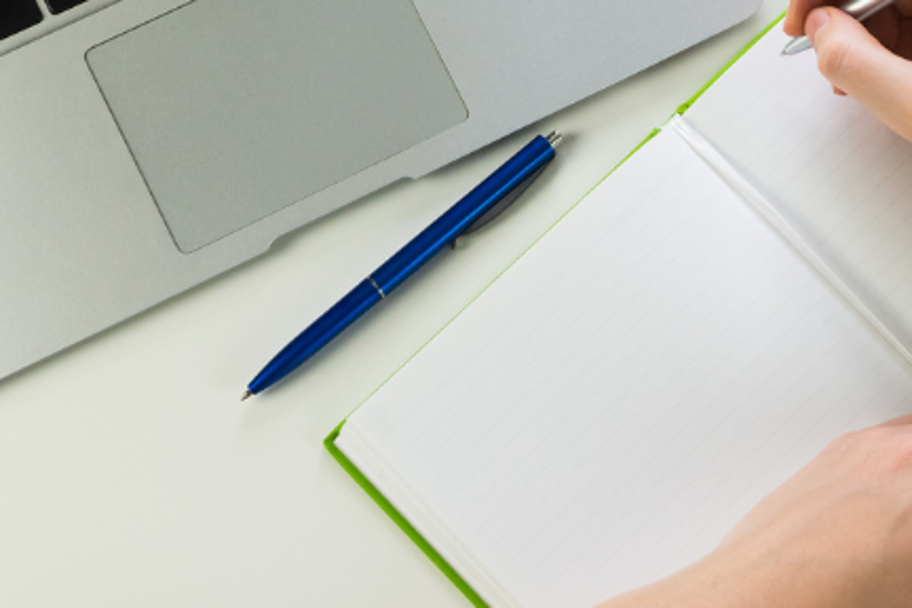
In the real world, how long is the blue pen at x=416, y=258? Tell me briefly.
0.139 meters.
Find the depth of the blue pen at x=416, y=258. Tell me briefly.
About 0.681 meters from the camera.
